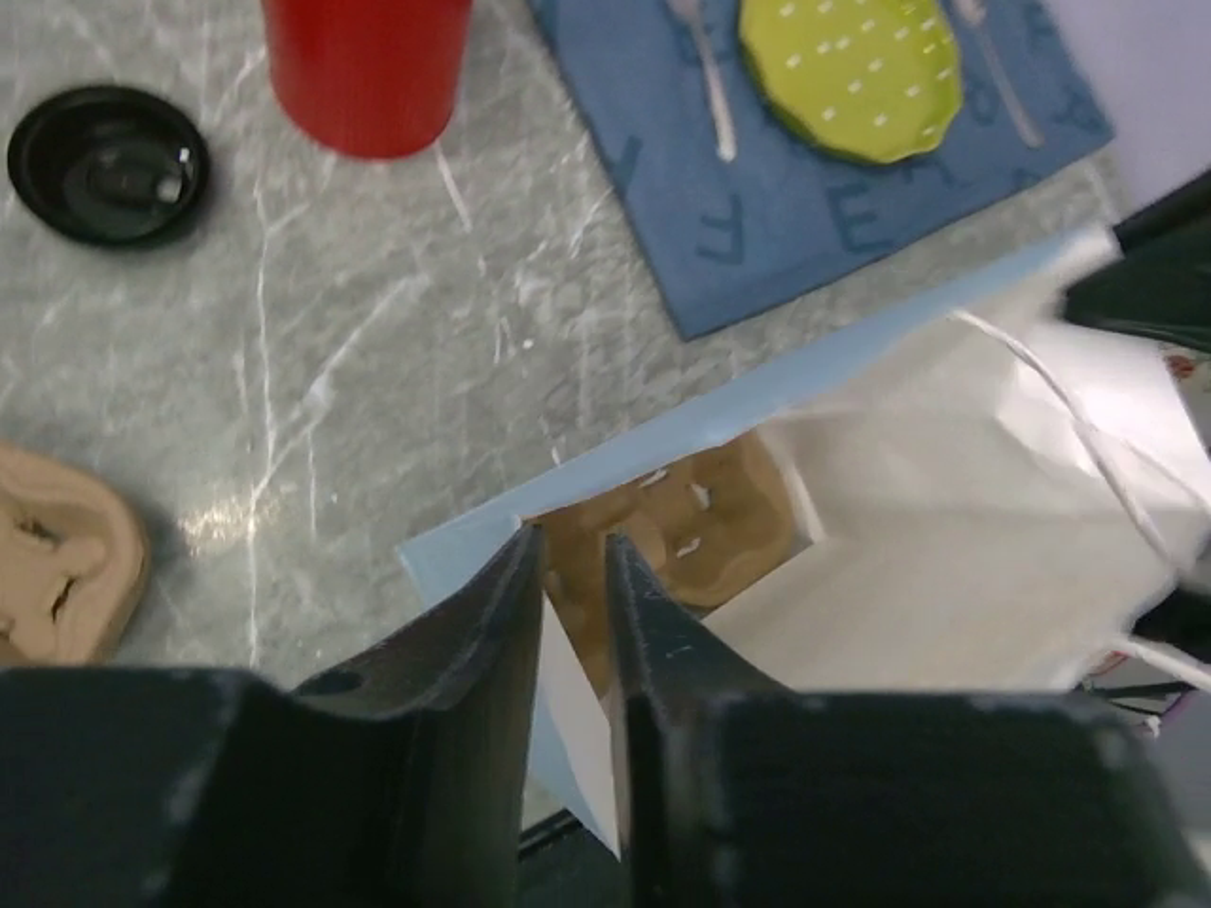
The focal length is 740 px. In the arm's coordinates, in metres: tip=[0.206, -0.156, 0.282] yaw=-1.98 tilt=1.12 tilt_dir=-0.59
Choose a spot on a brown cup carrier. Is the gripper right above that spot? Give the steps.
Brown cup carrier: pixel (72, 547)
Going straight down, the gripper lands at: (417, 588)
Gap right in the picture ≈ -0.158 m
Gap up in the picture ≈ 0.012 m
Picture right, in the arm's axes = (cos(yaw), sin(yaw)) = (cos(-1.98), sin(-1.98)) = (-0.398, -0.917)
Picture up, in the arm's axes = (-sin(yaw), cos(yaw)) = (0.917, -0.398)
Move = gap right × picture right + gap up × picture up = -0.158 × (-0.398, -0.917) + 0.012 × (0.917, -0.398) = (0.074, 0.140) m
New position = tip + move = (0.206, -0.156) + (0.074, 0.140) = (0.280, -0.016) m
Distance to move = √(0.074² + 0.140²) = 0.158 m
Lined up (within 0.02 m)? 0.158 ≥ 0.02, so no
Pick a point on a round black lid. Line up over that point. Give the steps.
Round black lid: pixel (106, 161)
Going straight down, the gripper lands at: (417, 588)
Gap right in the picture ≈ -0.176 m
Gap up in the picture ≈ 0.214 m
Picture right, in the arm's axes = (cos(yaw), sin(yaw)) = (cos(-1.98), sin(-1.98)) = (-0.398, -0.917)
Picture up, in the arm's axes = (-sin(yaw), cos(yaw)) = (0.917, -0.398)
Move = gap right × picture right + gap up × picture up = -0.176 × (-0.398, -0.917) + 0.214 × (0.917, -0.398) = (0.266, 0.076) m
New position = tip + move = (0.206, -0.156) + (0.266, 0.076) = (0.472, -0.080) m
Distance to move = √(0.266² + 0.076²) = 0.277 m
Lined up before the move (within 0.02 m)? 0.277 ≥ 0.02, so no
